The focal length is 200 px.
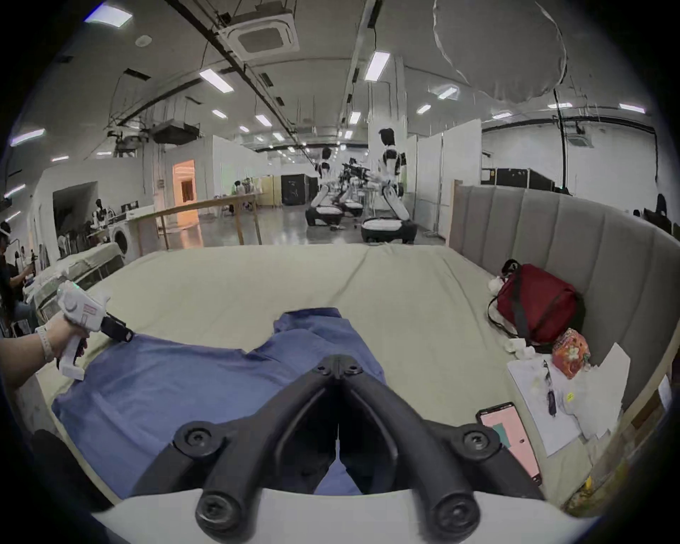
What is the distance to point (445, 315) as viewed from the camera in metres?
0.446

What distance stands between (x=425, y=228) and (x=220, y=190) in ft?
22.084

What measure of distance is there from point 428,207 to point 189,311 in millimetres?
3729

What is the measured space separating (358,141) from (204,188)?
641.6 centimetres

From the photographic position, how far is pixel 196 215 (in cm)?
595.3

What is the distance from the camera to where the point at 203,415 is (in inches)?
7.95

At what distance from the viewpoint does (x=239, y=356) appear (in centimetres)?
31.6

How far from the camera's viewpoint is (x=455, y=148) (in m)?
2.212

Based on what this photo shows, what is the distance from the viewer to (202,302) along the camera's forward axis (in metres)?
0.494

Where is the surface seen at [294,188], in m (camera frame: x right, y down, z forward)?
(-1.862, -3.401, 7.549)

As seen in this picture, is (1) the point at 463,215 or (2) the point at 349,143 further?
(2) the point at 349,143

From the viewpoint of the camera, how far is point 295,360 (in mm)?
313

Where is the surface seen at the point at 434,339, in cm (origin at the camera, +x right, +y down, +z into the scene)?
(19.6, 13.9, 37.3)

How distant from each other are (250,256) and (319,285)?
45.5 centimetres

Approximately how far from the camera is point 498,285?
502mm

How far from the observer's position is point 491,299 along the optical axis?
0.494 metres

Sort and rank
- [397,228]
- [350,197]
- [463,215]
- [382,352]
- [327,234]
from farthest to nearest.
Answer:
[350,197], [327,234], [397,228], [463,215], [382,352]

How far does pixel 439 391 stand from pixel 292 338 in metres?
0.269

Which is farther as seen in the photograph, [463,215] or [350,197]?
[350,197]

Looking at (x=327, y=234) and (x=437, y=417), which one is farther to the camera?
(x=327, y=234)

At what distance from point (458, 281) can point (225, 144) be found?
8453 millimetres

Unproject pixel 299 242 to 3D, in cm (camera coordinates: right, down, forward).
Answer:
(-60.6, -45.3, 295.4)

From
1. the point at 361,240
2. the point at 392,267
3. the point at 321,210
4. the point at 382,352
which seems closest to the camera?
the point at 382,352
